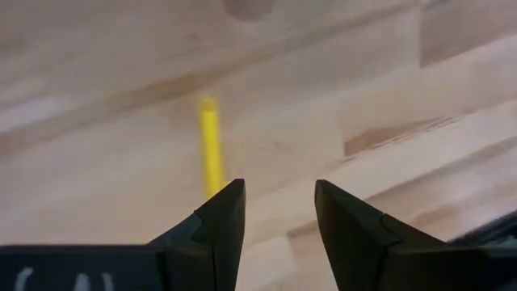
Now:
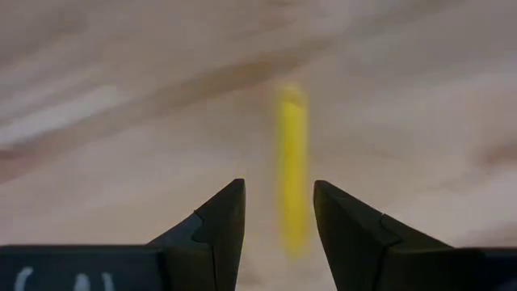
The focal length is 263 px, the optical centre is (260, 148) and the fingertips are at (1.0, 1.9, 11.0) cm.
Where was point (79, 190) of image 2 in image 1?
[24, 190]
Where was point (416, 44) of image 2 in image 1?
[298, 69]
